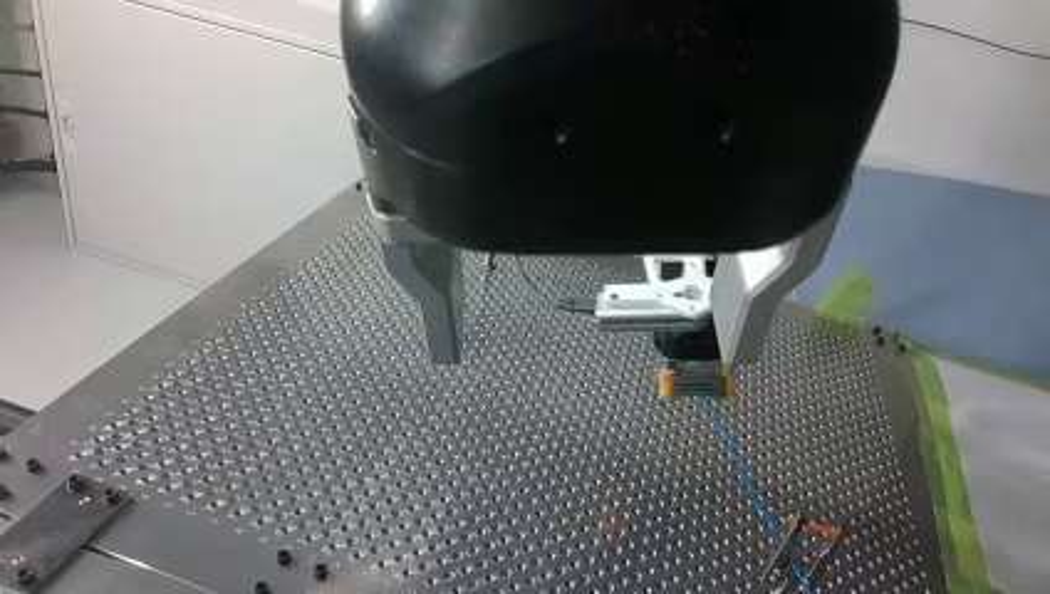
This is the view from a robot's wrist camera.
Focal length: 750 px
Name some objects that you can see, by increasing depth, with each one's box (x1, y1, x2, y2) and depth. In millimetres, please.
- green tape: [911, 351, 998, 594]; 710 mm
- green tape: [815, 267, 874, 322]; 1056 mm
- metal bar: [0, 158, 57, 173]; 2196 mm

